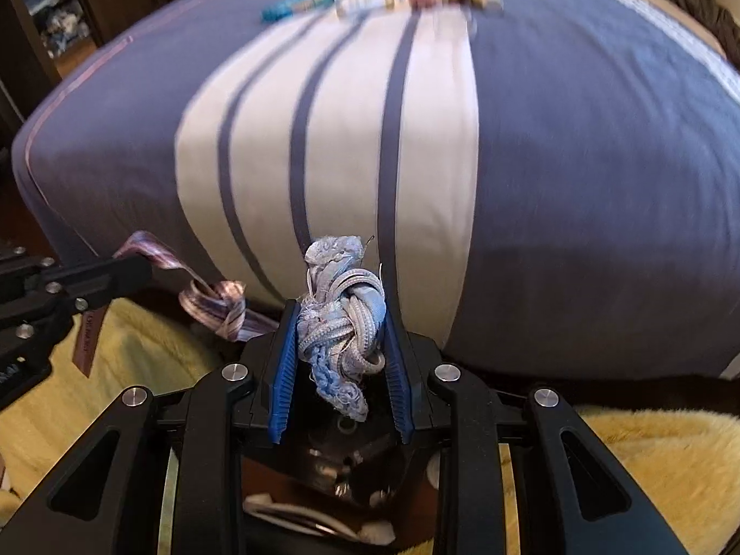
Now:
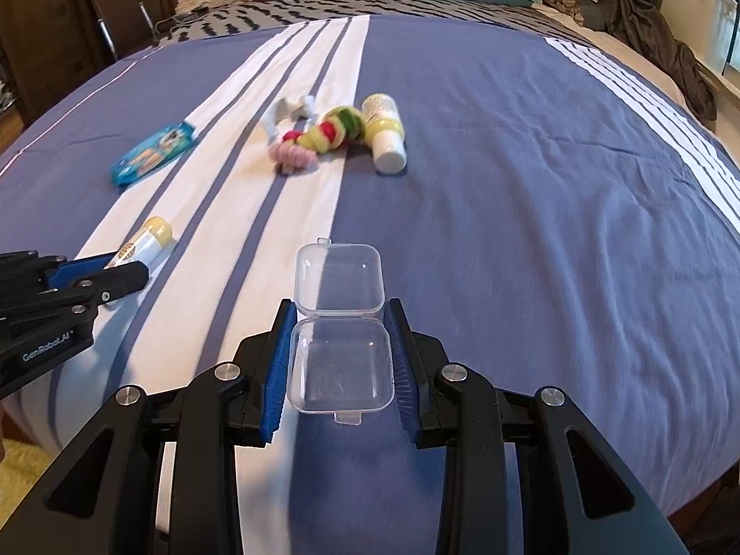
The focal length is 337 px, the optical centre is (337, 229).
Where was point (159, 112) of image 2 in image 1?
out of view
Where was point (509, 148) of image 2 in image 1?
[570, 17]
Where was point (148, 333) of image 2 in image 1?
[343, 56]
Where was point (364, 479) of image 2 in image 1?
[526, 109]
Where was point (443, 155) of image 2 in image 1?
[527, 12]
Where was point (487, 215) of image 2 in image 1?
[561, 32]
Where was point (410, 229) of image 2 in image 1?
[515, 29]
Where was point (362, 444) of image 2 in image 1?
[519, 92]
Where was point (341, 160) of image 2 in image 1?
[458, 7]
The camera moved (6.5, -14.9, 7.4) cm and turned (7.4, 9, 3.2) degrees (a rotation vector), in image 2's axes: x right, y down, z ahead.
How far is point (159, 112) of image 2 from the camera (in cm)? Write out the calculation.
Same point in image 1: out of view, so can't triangulate
Depth: about 38.5 cm
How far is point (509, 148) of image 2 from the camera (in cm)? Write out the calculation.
Same point in image 1: (570, 17)
Lens distortion: too large to triangulate
Depth: about 24.7 cm
